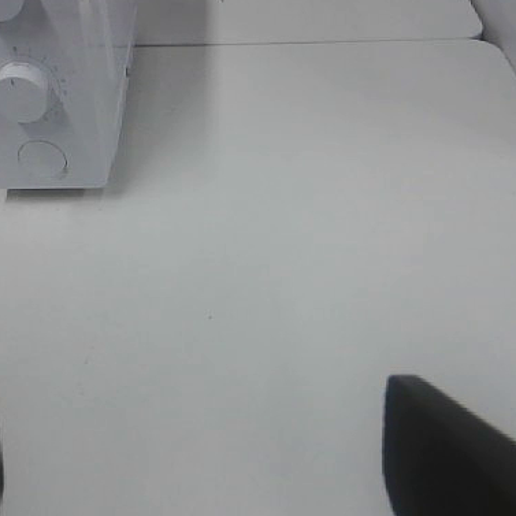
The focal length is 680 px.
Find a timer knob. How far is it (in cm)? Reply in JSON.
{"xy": [22, 88], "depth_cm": 44.6}
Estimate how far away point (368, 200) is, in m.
0.527
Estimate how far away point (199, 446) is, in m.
0.388
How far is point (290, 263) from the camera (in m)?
0.483
